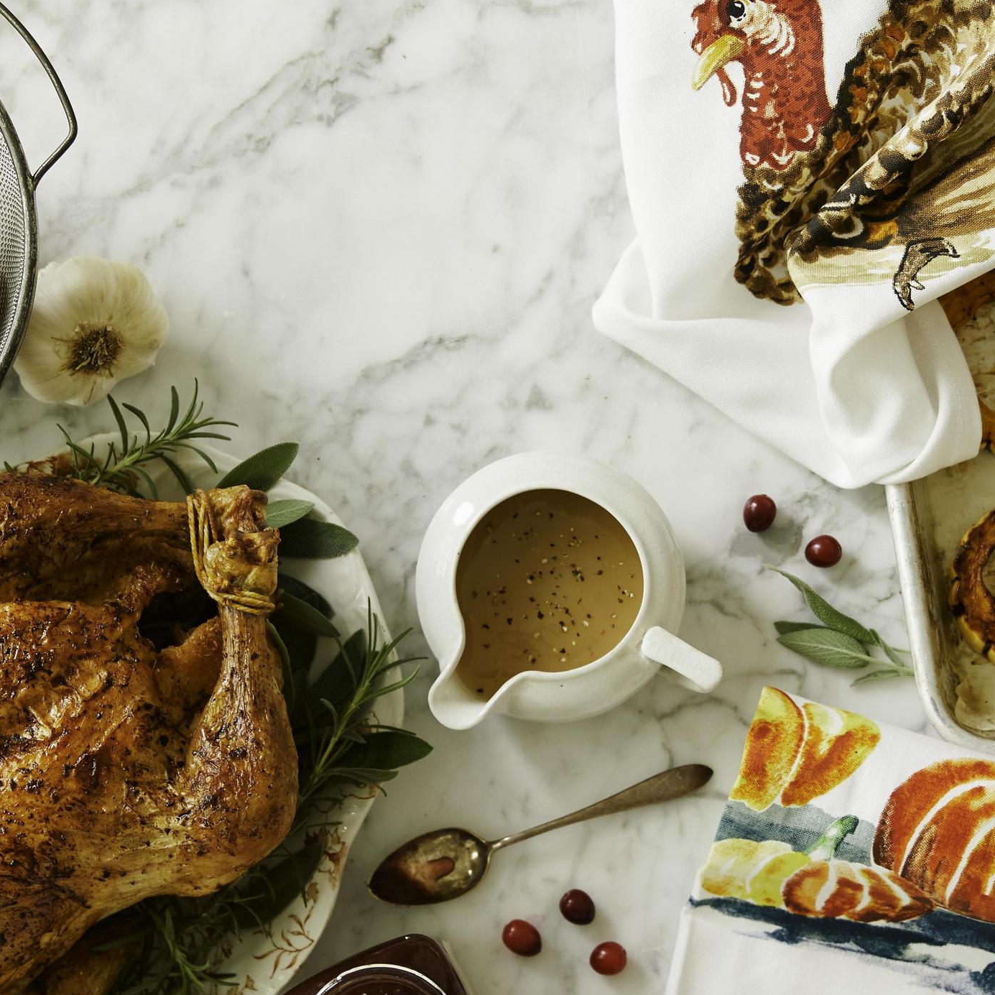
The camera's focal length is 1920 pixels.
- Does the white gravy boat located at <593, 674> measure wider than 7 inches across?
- No
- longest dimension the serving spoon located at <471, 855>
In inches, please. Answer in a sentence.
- The physical length of the serving spoon located at <471, 855> comes to roughly 5.9 inches.
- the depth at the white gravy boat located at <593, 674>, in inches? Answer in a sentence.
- In this image, the depth of the white gravy boat located at <593, 674> is roughly 29.0 inches.
